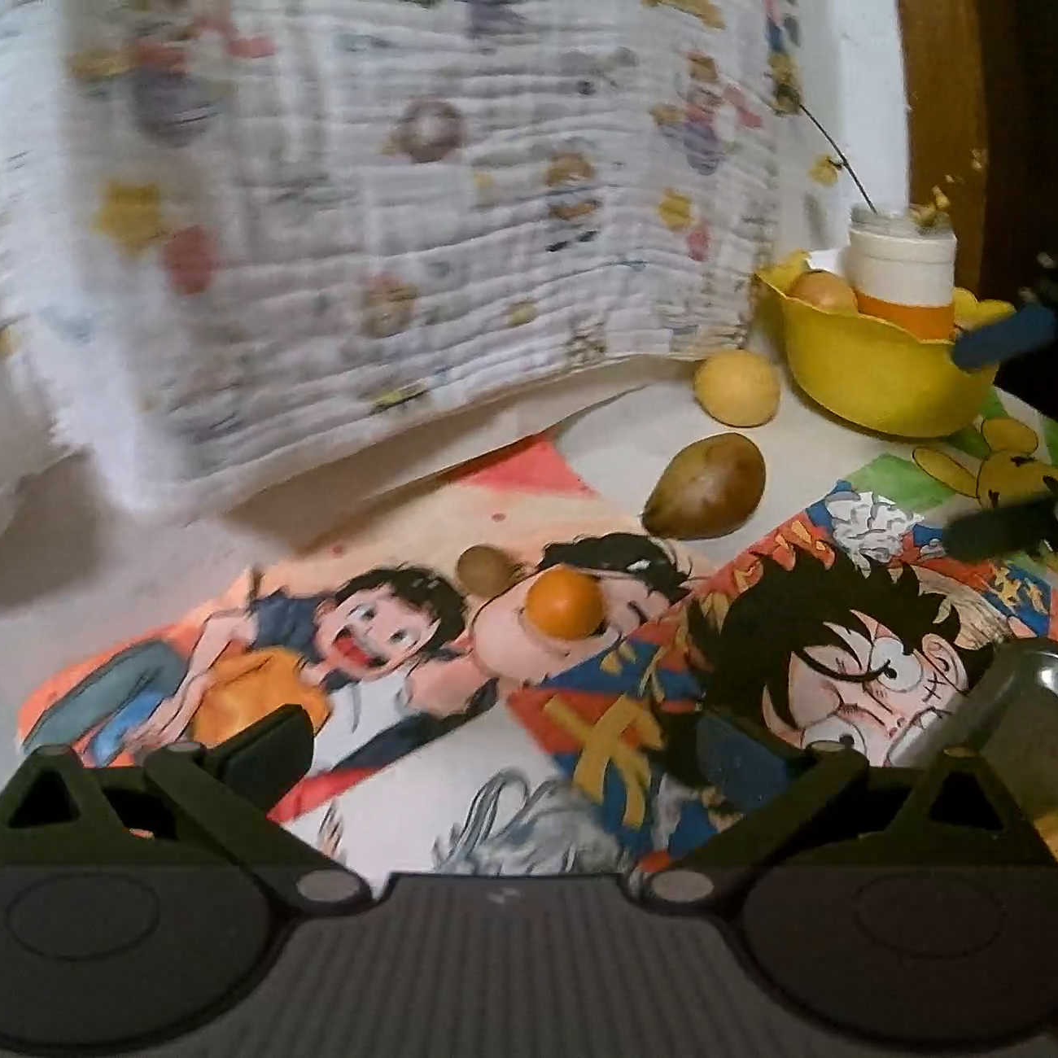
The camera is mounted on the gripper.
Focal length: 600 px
Input: Which side of the brown pear-shaped fruit @ (704, 487) would you tap to send it toward the middle of the picture, right or left?
Output: Right
Input: If you could just squeeze the brown pear-shaped fruit @ (704, 487) through an opening, would the small brown fruit @ (484, 570) make it through that same opening?
Output: Yes
Input: Does nudging the small brown fruit @ (484, 570) on its left side, as the camera sees it, move it farther or closer, relative to the brown pear-shaped fruit @ (704, 487)?
Output: Closer
Input: Which direction should the yellow round fruit @ (735, 387) be pushed, away from the camera or toward the camera, so it ends up the same distance from the lens as the orange fruit @ (564, 603)?
Output: Toward the camera
Input: If you need the shorter item, which of the brown pear-shaped fruit @ (704, 487) or the small brown fruit @ (484, 570) should you not choose?
Output: The brown pear-shaped fruit
